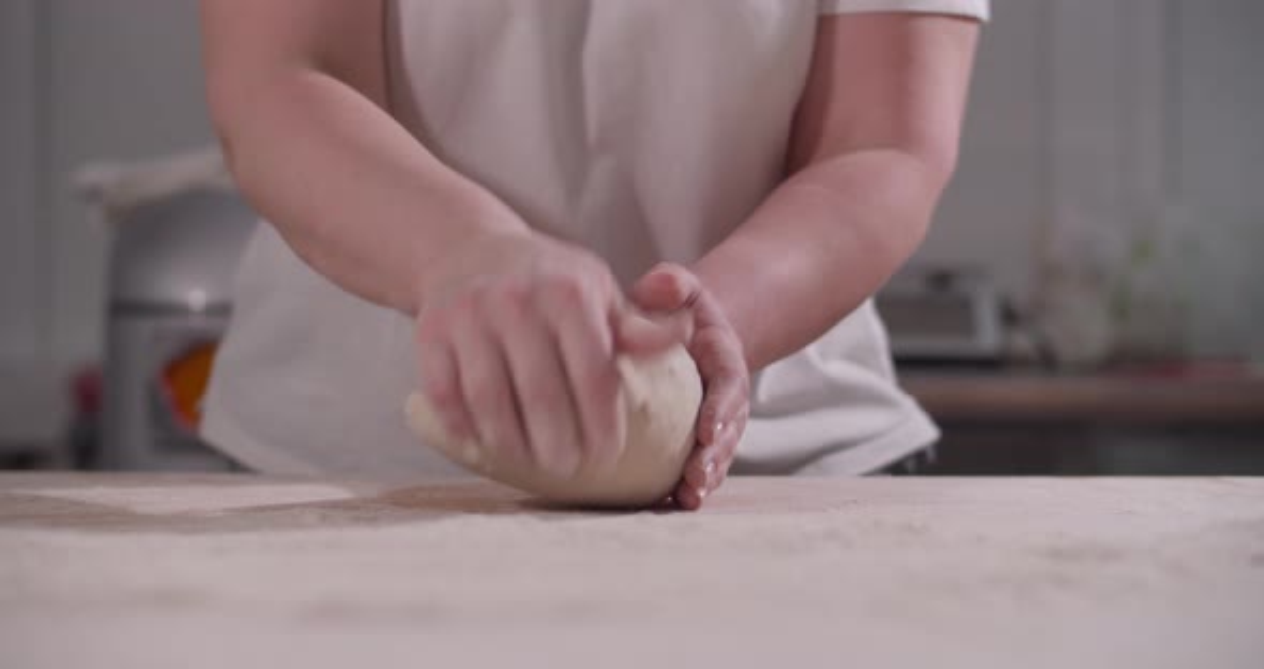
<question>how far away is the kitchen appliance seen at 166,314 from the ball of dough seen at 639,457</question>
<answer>4.7 feet.</answer>
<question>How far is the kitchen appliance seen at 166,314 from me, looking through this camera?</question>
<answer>8.3 feet.</answer>
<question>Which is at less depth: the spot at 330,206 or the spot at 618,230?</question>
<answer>The spot at 330,206.</answer>
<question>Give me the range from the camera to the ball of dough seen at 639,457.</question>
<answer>3.9 feet.</answer>
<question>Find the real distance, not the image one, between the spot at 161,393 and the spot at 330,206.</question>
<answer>4.0 feet.</answer>
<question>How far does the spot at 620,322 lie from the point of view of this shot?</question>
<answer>3.7 feet.</answer>
